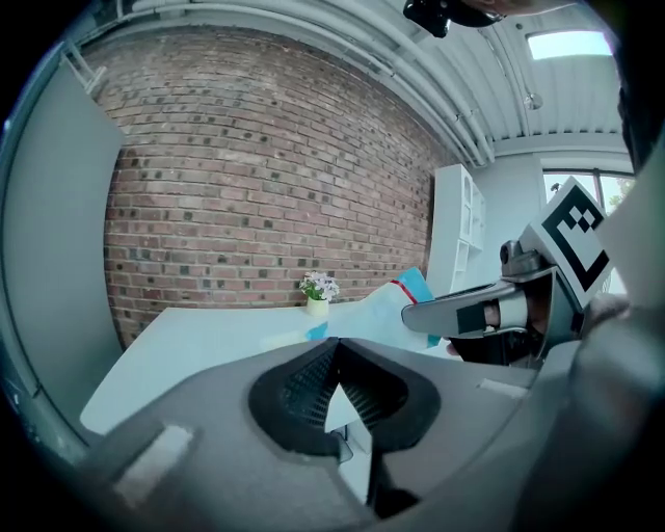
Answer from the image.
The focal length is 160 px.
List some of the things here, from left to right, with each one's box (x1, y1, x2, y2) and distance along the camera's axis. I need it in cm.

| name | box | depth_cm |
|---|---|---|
| potted flower plant | [299, 271, 340, 317] | 68.5 |
| white shelf | [427, 164, 485, 297] | 103.0 |

